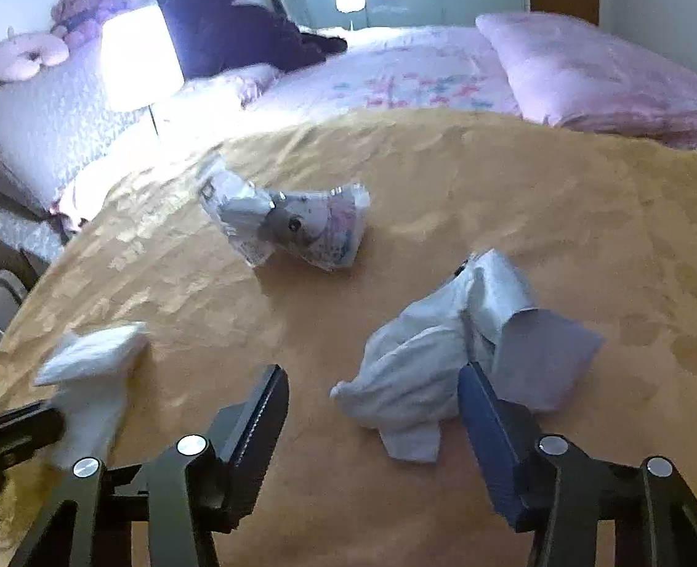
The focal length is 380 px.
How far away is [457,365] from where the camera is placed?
0.406ft

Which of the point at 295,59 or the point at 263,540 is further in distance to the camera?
the point at 295,59

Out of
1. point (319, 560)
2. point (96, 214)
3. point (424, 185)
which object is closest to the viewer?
point (319, 560)

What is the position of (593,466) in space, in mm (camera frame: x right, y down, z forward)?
(50, 39, 61)

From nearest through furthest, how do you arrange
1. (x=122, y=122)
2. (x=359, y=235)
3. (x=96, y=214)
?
1. (x=359, y=235)
2. (x=96, y=214)
3. (x=122, y=122)

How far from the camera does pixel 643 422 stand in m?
0.110

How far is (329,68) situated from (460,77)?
1.639 ft

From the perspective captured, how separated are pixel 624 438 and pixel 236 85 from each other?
1172 mm

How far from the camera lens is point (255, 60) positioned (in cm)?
119.2

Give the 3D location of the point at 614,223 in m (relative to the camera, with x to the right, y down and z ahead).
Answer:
(0.165, -0.038, 0.193)

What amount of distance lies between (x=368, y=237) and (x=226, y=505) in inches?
6.60

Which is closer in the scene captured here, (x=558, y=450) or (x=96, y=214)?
(x=558, y=450)

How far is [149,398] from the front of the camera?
154 millimetres

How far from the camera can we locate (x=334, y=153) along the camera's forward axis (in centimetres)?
29.4

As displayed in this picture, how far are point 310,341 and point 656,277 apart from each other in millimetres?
188

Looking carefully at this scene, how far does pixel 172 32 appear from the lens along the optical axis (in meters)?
1.105

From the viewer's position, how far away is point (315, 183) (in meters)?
0.263

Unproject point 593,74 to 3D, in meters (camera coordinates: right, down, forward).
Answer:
(0.457, -0.398, 0.528)

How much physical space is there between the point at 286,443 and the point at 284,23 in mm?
1573

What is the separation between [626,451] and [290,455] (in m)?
0.128

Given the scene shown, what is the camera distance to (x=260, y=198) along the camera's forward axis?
18.4 centimetres

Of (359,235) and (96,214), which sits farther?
(96,214)

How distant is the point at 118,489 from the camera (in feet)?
0.211
